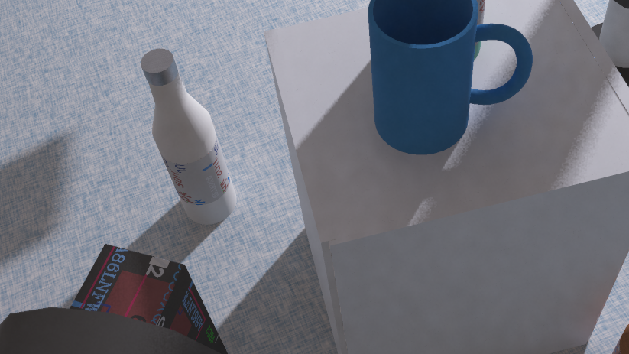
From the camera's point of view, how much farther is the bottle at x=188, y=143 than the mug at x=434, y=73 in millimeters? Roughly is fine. Around 290 mm
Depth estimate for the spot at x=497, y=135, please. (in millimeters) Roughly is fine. Around 540 mm
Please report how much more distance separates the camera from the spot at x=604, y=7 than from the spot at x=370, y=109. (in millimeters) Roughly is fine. Around 443 mm
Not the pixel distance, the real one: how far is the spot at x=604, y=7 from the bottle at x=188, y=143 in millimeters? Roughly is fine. Around 581 mm
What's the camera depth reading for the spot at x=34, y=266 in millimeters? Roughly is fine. Around 868 mm
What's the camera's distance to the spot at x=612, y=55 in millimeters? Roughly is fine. Around 896 mm
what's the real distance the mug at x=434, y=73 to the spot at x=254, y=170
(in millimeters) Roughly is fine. Around 468 mm
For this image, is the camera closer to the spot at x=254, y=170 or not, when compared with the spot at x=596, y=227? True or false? False
